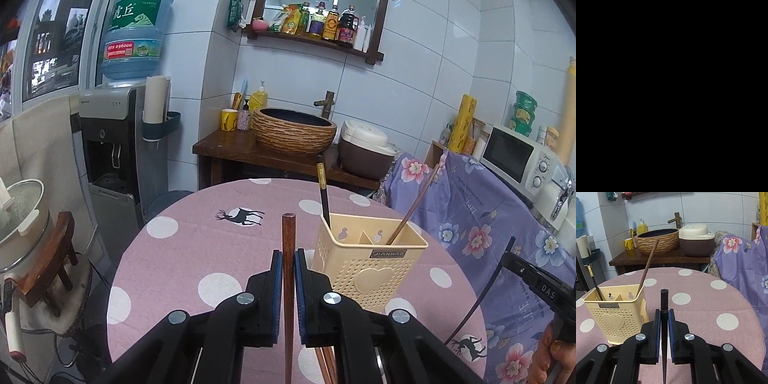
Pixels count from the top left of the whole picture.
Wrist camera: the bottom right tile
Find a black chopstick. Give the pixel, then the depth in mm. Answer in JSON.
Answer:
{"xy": [664, 332], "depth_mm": 120}

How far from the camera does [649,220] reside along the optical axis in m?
1.106

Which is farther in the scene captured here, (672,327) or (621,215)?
(621,215)

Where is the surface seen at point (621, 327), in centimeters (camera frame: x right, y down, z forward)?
(-11.6, 9.5, 26.7)

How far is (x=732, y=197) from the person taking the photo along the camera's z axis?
822 mm

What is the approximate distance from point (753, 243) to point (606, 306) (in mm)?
905

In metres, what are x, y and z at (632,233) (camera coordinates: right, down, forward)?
(-0.402, -0.558, 1.142)

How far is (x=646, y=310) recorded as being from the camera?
0.985 ft

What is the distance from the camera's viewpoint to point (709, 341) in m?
0.304

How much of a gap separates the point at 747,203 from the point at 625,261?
1241mm

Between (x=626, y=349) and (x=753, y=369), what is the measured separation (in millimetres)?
73

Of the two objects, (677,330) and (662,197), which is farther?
(662,197)

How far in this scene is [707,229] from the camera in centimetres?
71.4

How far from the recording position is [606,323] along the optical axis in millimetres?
265

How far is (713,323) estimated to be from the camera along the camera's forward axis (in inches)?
13.93

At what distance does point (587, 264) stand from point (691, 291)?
2.644ft

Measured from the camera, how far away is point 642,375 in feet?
0.785

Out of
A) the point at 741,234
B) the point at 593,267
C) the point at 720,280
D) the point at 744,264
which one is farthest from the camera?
the point at 741,234
